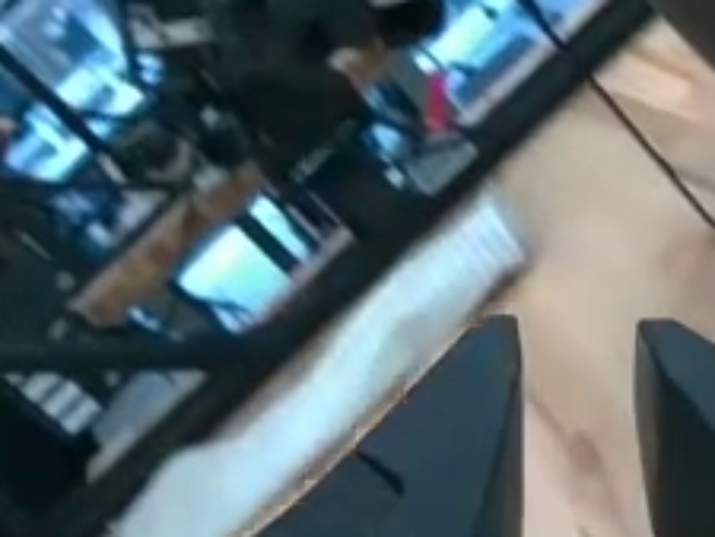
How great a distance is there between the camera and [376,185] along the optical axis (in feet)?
2.497

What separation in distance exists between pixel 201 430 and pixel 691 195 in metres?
0.445

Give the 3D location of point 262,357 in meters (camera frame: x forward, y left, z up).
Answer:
(0.797, 0.068, -0.065)

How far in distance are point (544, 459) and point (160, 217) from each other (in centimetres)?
152.4

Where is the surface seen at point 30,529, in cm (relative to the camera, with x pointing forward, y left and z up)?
(81.5, 23.5, -18.9)

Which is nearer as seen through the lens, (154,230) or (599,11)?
(599,11)

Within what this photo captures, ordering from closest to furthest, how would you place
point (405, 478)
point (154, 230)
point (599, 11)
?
point (405, 478), point (599, 11), point (154, 230)

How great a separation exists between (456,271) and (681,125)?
15.6 cm

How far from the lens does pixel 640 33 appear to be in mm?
739

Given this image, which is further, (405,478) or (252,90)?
(252,90)

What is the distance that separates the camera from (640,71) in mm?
689

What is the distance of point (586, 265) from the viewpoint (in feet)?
1.766

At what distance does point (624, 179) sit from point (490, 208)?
90 mm

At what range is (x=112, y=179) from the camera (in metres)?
2.597

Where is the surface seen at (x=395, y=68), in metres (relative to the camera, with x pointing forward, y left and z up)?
(0.676, -0.026, 0.132)

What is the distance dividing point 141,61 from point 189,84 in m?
0.029

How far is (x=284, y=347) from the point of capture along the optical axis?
795 millimetres

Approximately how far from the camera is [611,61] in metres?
0.740

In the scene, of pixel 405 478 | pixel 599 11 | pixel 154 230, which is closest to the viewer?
pixel 405 478

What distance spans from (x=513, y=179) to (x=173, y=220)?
1.169 metres

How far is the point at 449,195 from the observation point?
2.491 feet

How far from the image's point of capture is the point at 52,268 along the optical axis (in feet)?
6.991
